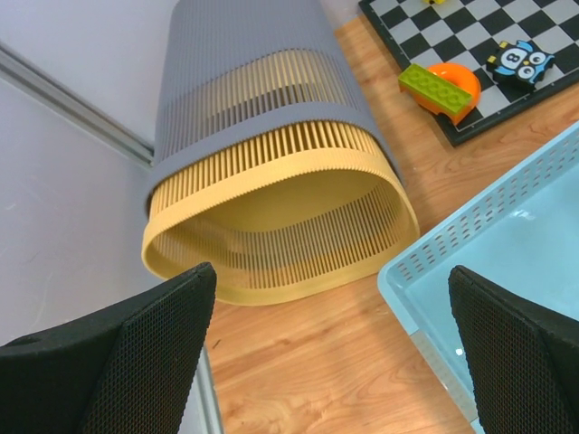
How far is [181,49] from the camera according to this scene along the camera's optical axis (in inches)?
17.33

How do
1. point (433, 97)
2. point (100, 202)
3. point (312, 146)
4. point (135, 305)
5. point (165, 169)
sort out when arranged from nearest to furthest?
point (135, 305)
point (312, 146)
point (165, 169)
point (433, 97)
point (100, 202)

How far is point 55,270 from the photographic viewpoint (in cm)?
47.9

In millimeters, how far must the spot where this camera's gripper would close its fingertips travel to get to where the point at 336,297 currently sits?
357

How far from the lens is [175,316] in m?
0.115

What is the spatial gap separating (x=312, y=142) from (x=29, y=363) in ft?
0.857

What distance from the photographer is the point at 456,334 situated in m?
0.395

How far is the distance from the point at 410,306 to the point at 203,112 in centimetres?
27.3

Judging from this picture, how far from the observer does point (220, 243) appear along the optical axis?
0.498m

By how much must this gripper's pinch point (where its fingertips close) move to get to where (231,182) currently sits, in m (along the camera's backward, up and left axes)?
(-0.154, 0.046, 0.059)

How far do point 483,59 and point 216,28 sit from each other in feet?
1.128

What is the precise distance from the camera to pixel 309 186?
548mm

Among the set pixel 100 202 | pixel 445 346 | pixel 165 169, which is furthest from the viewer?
pixel 100 202

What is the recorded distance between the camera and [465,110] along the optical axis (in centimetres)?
46.6

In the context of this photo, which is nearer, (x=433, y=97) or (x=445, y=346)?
(x=445, y=346)

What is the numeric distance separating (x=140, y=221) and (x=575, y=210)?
0.609 metres

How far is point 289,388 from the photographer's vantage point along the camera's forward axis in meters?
0.478

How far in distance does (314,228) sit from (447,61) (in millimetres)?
295

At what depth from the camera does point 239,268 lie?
510 millimetres

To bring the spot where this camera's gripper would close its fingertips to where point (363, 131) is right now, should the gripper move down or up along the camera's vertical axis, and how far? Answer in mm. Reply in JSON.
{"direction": "up", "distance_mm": 93}

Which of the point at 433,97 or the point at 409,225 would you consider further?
the point at 433,97

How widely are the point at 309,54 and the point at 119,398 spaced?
1.139 ft

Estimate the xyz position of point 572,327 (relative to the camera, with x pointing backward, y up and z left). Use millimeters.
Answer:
(-79, -25, -63)

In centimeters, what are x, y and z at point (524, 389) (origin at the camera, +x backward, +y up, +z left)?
(-8.4, -4.0, -5.4)

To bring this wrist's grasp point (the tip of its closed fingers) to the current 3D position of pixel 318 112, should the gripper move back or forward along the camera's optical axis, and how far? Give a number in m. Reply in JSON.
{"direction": "forward", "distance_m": 0.166}

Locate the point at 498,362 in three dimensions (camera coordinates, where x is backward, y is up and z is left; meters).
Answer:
(-0.098, -0.039, -0.055)

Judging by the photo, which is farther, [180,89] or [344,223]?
[344,223]
